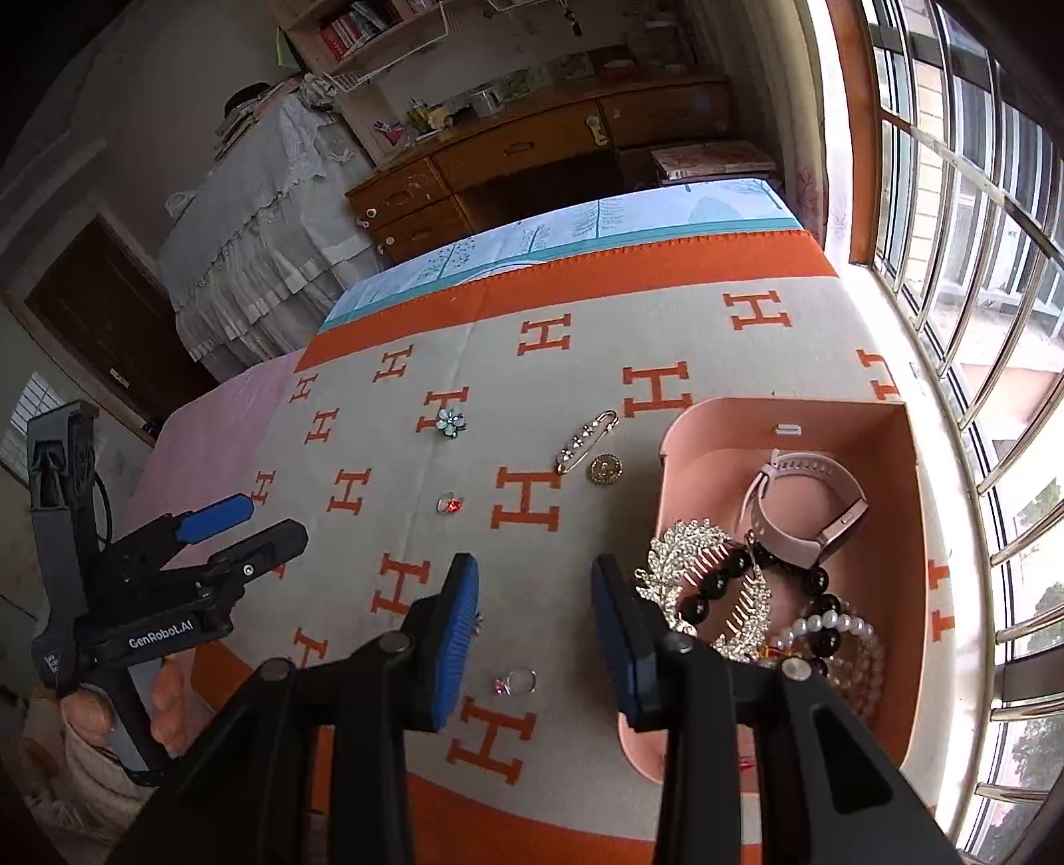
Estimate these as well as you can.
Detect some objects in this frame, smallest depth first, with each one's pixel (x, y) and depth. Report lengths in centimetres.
1. pink smartwatch: [806, 554]; 14.6 cm
2. silver ring: [519, 681]; 19.7 cm
3. round gold brooch: [605, 469]; 24.2 cm
4. silver ring: [447, 503]; 27.6 cm
5. brown wooden desk: [574, 142]; 82.4 cm

